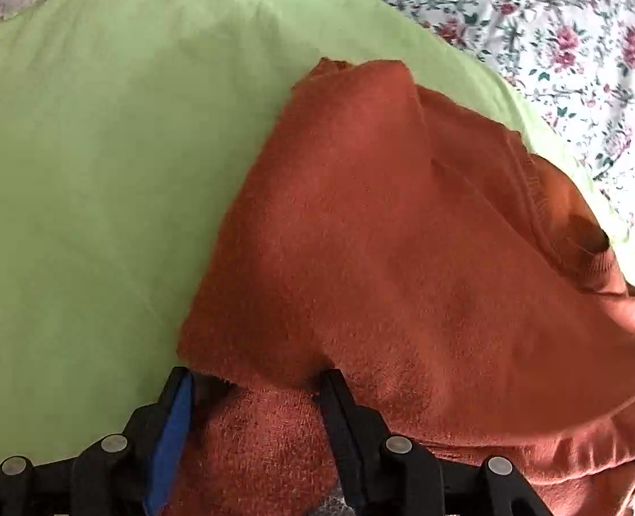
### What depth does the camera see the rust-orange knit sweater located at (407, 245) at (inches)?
6.5

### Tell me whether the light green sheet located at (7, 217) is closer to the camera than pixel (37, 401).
Nope.

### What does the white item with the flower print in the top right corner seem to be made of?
Printed fabric

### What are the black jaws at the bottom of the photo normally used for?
Gripping and picking up objects

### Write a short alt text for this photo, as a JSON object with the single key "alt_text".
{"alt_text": "Two black gripper jaws at a rust-orange garment lying on light green fabric, with floral cloth in the corner"}

